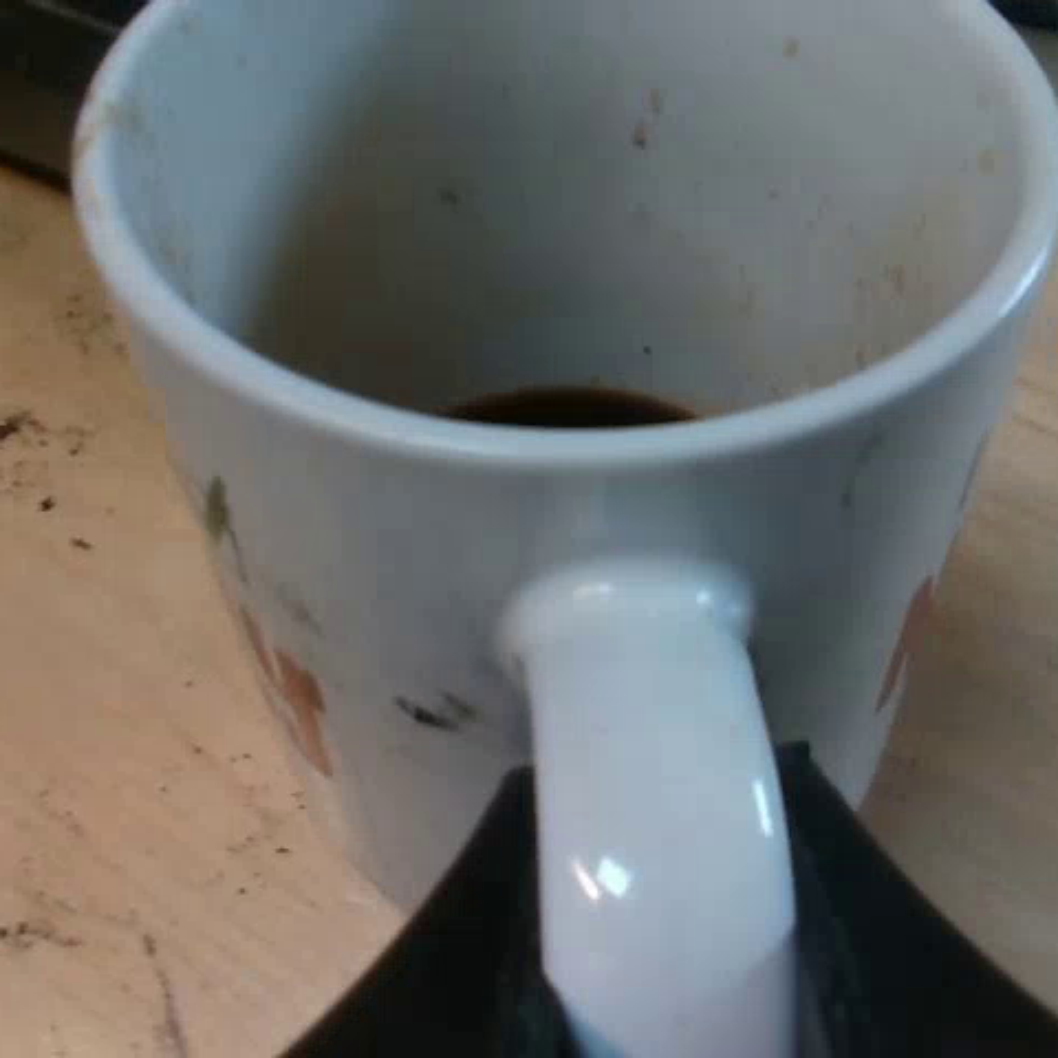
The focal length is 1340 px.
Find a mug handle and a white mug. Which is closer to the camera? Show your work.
Mug handle: pixel (660, 816), depth: about 8.2 cm
White mug: pixel (371, 214), depth: about 15.5 cm
Comparison: 8.2 < 15.5
Answer: mug handle
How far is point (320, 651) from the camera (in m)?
0.116
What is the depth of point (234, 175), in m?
0.133
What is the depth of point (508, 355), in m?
0.181
